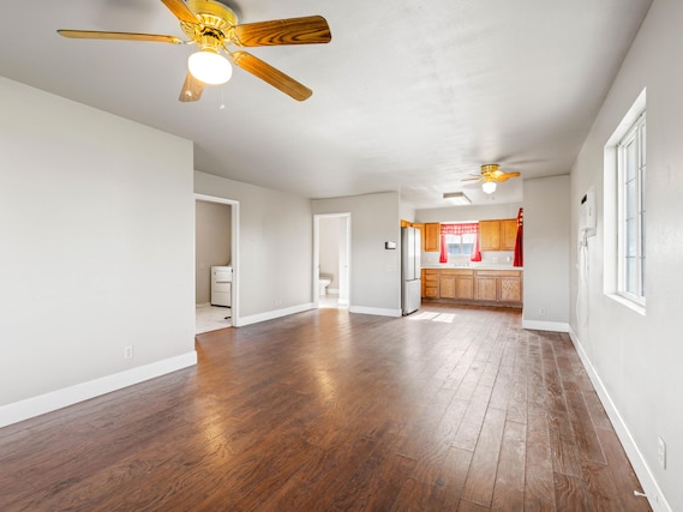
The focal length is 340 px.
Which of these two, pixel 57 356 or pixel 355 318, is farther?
pixel 355 318

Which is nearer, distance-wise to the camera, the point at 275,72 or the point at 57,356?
the point at 275,72

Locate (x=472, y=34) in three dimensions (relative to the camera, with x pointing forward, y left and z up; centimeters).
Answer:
(200, -75, 128)

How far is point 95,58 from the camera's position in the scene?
7.20ft

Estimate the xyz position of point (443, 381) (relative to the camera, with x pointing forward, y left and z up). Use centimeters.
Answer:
(337, -99, -123)

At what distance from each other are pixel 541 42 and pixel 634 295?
181cm

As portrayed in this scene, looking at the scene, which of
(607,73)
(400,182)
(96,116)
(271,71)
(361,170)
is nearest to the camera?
(271,71)

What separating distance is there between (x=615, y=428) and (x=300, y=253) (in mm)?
5809

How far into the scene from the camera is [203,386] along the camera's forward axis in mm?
3222

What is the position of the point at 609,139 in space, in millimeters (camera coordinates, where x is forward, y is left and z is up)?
(2724, -2070, 903)

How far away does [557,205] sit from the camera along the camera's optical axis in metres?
5.47

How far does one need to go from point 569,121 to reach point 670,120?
1938 mm

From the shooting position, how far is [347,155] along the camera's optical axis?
14.3 ft

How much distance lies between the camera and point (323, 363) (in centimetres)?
390

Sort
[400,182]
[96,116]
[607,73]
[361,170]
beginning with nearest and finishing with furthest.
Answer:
[607,73], [96,116], [361,170], [400,182]

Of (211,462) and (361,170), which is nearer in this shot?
(211,462)

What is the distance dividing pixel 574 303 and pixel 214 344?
5099mm

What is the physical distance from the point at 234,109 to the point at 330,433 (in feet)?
9.01

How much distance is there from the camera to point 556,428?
8.22ft

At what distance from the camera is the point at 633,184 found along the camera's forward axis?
8.56 feet

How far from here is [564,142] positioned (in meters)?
3.88

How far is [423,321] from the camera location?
20.9 ft

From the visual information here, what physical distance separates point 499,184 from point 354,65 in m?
4.67
